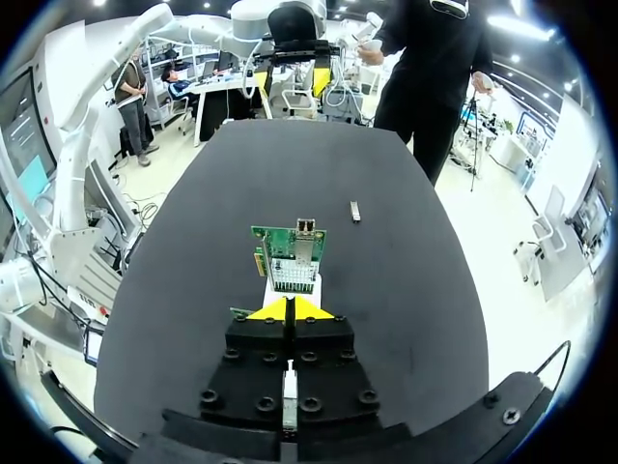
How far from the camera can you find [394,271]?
0.977ft

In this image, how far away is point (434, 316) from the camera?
9.45 inches

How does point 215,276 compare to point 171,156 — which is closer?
point 215,276

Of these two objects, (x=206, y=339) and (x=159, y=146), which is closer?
(x=206, y=339)

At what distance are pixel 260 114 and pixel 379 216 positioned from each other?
8.072 feet

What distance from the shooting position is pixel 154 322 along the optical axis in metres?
0.235

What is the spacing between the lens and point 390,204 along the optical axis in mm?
398

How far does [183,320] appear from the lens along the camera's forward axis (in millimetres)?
245

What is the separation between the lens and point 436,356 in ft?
0.649

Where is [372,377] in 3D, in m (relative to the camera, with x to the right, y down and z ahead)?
(0.096, 0.195, 0.195)

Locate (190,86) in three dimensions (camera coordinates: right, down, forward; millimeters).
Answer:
(-1170, -1527, 1628)

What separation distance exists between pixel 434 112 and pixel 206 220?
3.191ft

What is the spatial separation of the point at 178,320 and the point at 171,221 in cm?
21.4

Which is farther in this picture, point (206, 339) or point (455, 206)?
point (455, 206)

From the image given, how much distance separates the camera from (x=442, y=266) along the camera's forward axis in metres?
0.296

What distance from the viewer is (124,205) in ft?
3.539

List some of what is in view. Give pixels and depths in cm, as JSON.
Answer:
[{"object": "metal port", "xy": [309, 228], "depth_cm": 16.7}, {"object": "boards", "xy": [290, 259], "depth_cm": 20.4}, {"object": "module", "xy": [355, 210], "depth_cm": 38.1}]

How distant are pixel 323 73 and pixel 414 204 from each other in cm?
33.0
